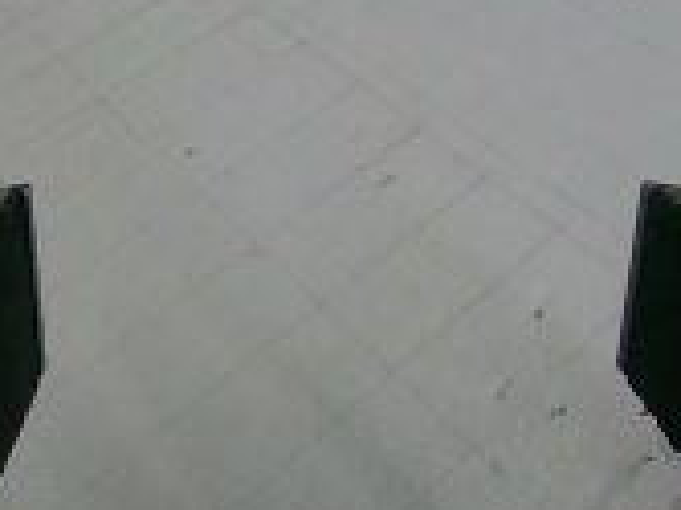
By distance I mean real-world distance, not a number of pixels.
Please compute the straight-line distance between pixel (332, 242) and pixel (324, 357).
roughly 2.6 cm

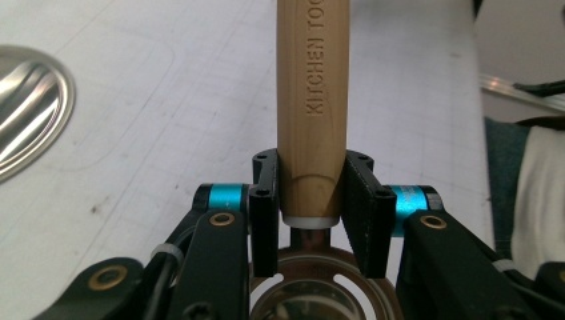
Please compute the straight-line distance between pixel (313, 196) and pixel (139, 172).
roughly 15.4 cm

